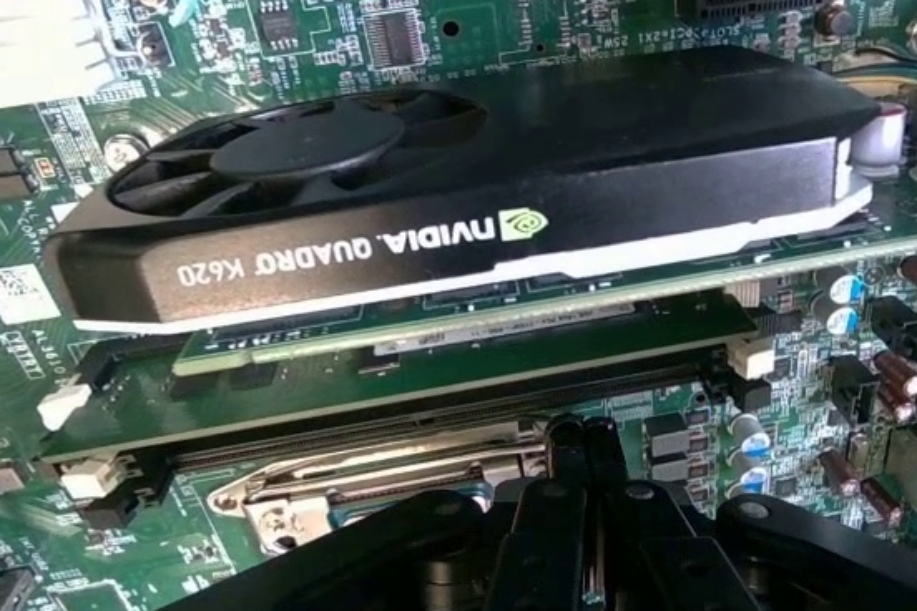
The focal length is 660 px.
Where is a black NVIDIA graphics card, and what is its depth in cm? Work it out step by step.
Location: (588, 168)
Opposite edges: (48, 241), (851, 133)
Span in pixels = √((851 - 48)² + (241 - 133)²) = 810 px
Physical span ≈ 8.2 cm
Distance = focal length · physical span / span in pixels = 660 · 8.2 / 810 = 6.7 cm
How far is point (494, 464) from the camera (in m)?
0.166
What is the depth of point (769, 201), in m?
0.068
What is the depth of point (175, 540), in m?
0.171
